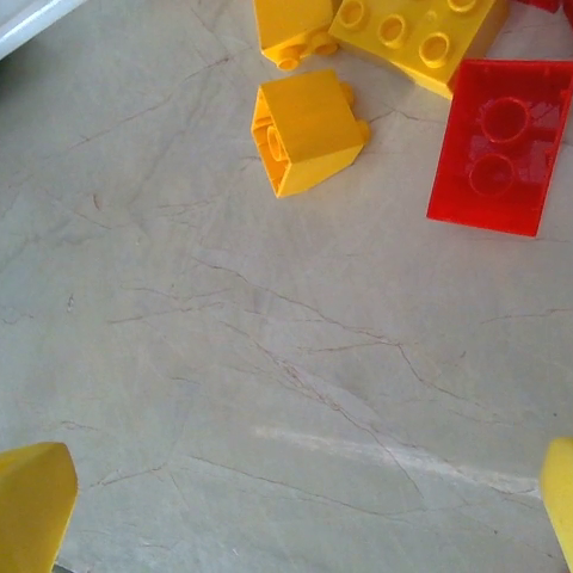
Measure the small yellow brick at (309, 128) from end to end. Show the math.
True size ≈ 3.8 cm
Opposite edges: (289, 78), (328, 177)
Apparent size = √((328 - 289)² + (177 - 78)²) = 106 px
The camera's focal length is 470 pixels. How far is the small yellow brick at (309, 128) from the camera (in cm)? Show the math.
Depth = focal length · true size / apparent size = 470 · 3.8 / 106 = 16.8 cm
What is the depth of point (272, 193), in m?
0.198
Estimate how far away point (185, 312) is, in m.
0.226
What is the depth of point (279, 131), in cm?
15.9
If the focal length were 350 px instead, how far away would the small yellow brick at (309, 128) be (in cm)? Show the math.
Depth = focal length · true size / apparent size = 350 · 3.8 / 106 = 12.5 cm
